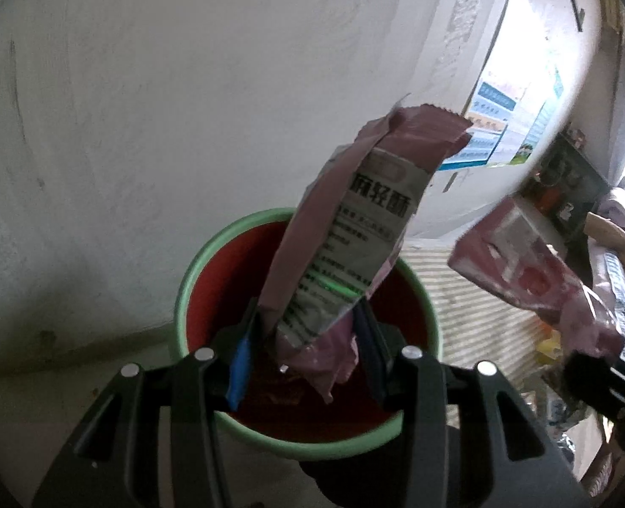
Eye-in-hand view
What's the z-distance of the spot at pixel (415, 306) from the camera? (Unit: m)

0.253m.

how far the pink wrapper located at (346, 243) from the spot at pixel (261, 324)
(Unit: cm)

4.9cm.

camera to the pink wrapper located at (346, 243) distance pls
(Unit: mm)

93mm.

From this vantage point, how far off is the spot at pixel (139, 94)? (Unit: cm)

19.0cm.

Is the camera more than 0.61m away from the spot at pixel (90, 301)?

No.

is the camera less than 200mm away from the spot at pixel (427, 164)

Yes.

